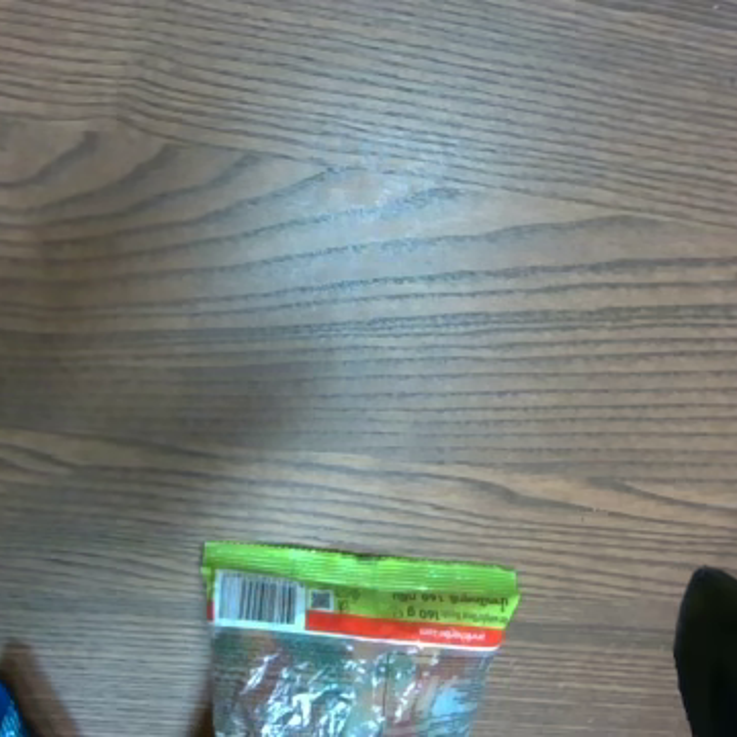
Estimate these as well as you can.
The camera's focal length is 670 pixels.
Q1. How far to the side of the end effector does the barcode located at (256,600) lie? Reply in plain English.
A1. Looks like 2.6 cm left.

Q2. Distance from the jaw tips to the packet located at (357,635) along the approach axis? Reply in plain English.
A2. 14.9 cm from the fingertips.

Q3. How far is the packet located at (357,635) displaced vertically from the end effector's aim, in the end effector frame? Reply in plain English.
A3. Jog 17.0 cm down.

Q4. For the next grasp on the packet located at (357,635), shift left or shift right? Reply in plain English.
A4. Pretty sure it's right.

Q5. What depth would a depth sensor at the camera report for the barcode located at (256,600)? Reply in plain English.
A5. Depth: 29.5 cm.

